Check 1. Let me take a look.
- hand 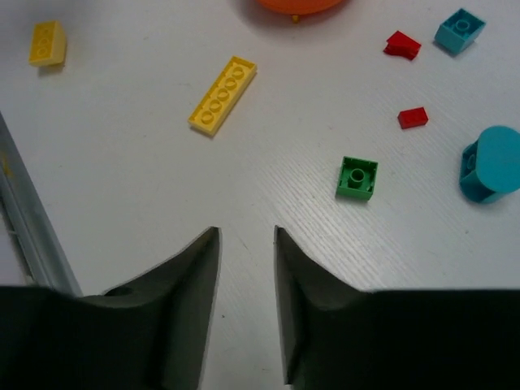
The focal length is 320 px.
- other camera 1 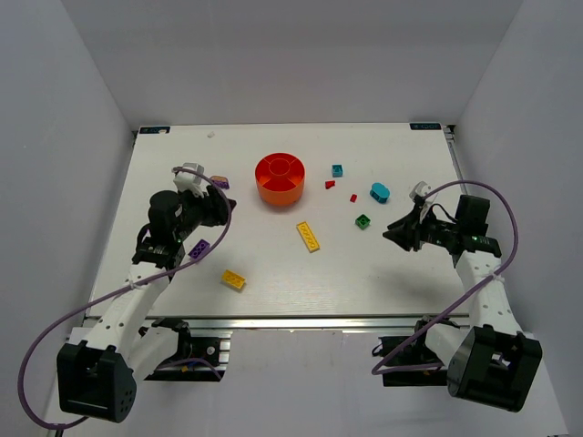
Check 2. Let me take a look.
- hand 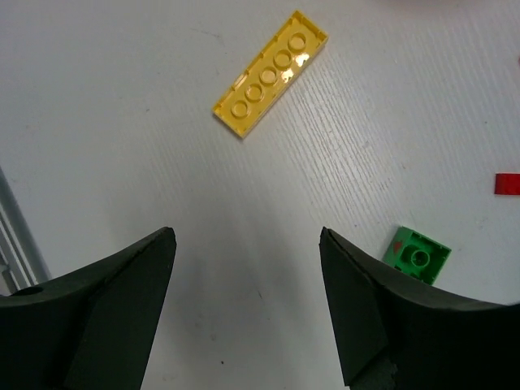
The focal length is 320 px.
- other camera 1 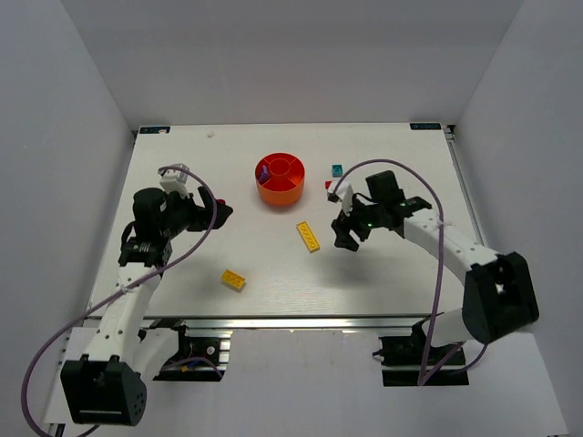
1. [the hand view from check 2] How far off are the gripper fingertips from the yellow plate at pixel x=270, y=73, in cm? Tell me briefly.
I'd put it at 14.2cm.
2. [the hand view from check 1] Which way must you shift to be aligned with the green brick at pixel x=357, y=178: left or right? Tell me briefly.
Looks like right.
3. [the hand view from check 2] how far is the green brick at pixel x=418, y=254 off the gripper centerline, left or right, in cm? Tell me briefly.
12.1cm right.
